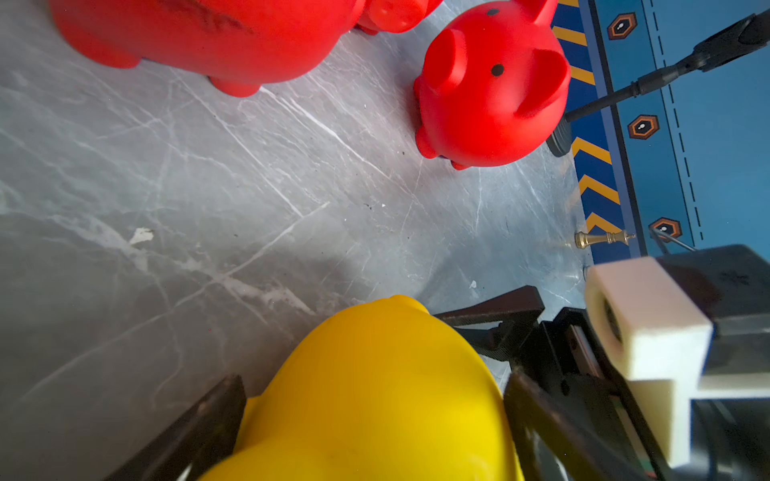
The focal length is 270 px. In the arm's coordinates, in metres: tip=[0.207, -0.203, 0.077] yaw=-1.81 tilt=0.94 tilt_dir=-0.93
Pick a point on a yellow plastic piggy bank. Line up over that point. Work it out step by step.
Yellow plastic piggy bank: at (381, 403)
Where the gripper would land: (376, 388)
Offset right in the picture ≈ -0.009 m
Offset up in the picture ≈ 0.001 m
Picture right, in the arm's axes = (cos(yaw), sin(yaw)) = (cos(-1.81), sin(-1.81)) = (-0.237, -0.972)
Picture up, in the arm's axes = (-sin(yaw), cos(yaw)) = (0.972, -0.237)
Move = offset right × picture right + offset up × picture up = -0.009 × (-0.237, -0.972) + 0.001 × (0.972, -0.237) = (0.003, 0.009) m
Target = tip + move = (0.207, -0.203) + (0.003, 0.009) = (0.210, -0.194) m
Length of the move = √(0.003² + 0.009²) = 0.009 m
Lined up before the move (within 0.02 m)? 0.009 < 0.02, so yes
